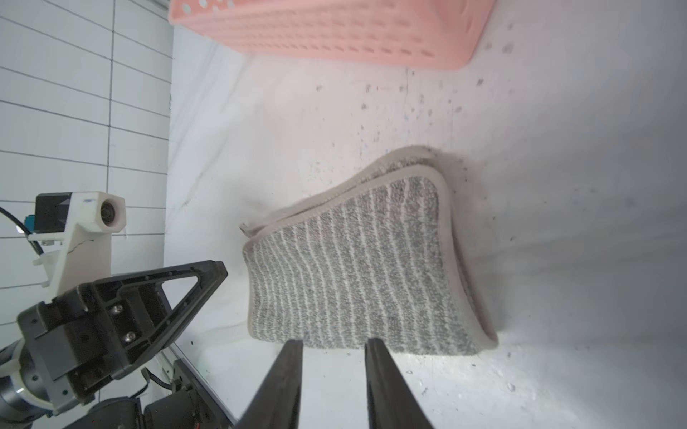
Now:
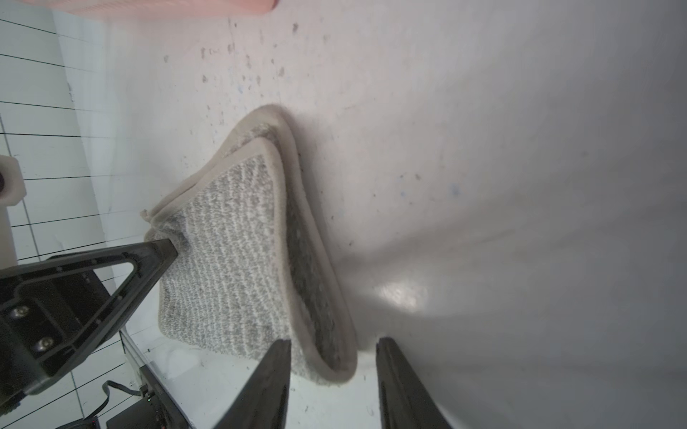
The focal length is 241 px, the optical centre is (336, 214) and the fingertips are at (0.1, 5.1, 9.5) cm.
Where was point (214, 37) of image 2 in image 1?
[386, 78]
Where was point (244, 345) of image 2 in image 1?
[368, 334]
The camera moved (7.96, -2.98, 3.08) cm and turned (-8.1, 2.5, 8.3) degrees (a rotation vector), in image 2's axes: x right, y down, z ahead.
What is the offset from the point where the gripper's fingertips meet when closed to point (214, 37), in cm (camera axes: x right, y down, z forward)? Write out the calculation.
In image 1: (386, 78)
Lens distortion: small
With the camera's turn undone = (386, 78) rotated by (8.1, -2.5, -8.3) degrees = (355, 24)
Parallax in x = 355 − 214 = 141 px
Pixels from centre = 355 − 336 = 19 px
Depth = (focal length × move right − pixels from centre × move ahead) ÷ parallax = (241 × 7.96 − 19 × 3.08) ÷ 141 = (1918.36 − 58.52) ÷ 141 = 1859.84 ÷ 141 = 13.2 cm
Right of the camera ≈ -6.7 cm
Down from the camera ≈ -9.1 cm
From the fingertips = (right, down, depth) − fingertips = (-6.7, -9.1, 13.2) − (0.1, 5.1, 9.5) = (-6.8, -14.2, 3.7) cm
If I closed now, would that point be between the fingertips? no
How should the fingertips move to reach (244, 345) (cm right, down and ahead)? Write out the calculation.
In image 1: (368, 334)
Lens distortion: small
With the camera's turn undone = (368, 334) rotated by (8.1, -2.5, -8.3) degrees = (369, 289)
Parallax in x = 369 − 244 = 125 px
Pixels from centre = 369 − 336 = 33 px
Depth = (focal length × move right − pixels from centre × move ahead) ÷ parallax = (241 × 7.96 − 33 × 3.08) ÷ 125 = (1918.36 − 101.64) ÷ 125 = 1816.72 ÷ 125 = 14.5 cm
Right of the camera ≈ -5.6 cm
Down from the camera ≈ 7.3 cm
From the fingertips = (right, down, depth) − fingertips = (-5.6, 7.3, 14.5) − (0.1, 5.1, 9.5) = (-5.7, 2.2, 5.0) cm
If I closed now, would that point be between the fingertips? no
